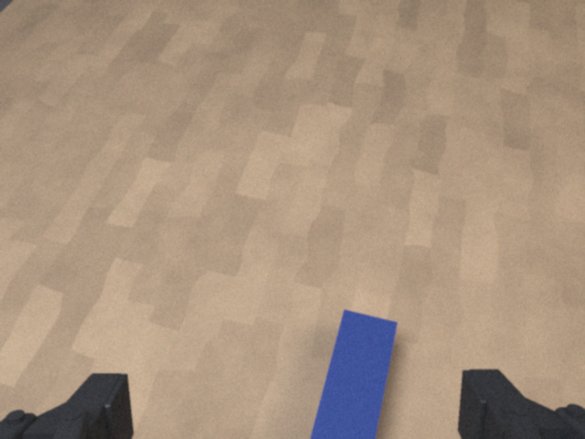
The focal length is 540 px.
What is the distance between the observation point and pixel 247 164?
422 millimetres

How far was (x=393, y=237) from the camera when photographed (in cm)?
37.5

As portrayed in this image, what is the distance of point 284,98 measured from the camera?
0.47 meters

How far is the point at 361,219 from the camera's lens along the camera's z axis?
0.39m

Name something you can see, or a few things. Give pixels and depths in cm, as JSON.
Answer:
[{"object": "block", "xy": [356, 379], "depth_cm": 28.7}]

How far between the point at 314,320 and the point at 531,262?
150 millimetres

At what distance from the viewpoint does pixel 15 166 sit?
16.96 inches

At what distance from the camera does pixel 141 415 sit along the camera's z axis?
0.31 m

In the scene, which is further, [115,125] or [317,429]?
[115,125]

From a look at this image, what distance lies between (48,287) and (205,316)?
111mm

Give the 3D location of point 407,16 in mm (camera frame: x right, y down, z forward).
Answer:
(114, -202, 534)

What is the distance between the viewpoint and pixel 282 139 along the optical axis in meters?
0.44

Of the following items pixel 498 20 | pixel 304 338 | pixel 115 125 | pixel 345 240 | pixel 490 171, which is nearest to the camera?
pixel 304 338

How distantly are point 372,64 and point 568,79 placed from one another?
0.556 ft

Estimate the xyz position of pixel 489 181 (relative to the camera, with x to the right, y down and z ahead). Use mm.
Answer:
(147, -28, 402)

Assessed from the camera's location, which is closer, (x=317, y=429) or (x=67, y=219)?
(x=317, y=429)

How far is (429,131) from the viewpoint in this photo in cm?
43.6

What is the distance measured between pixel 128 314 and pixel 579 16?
19.55 inches
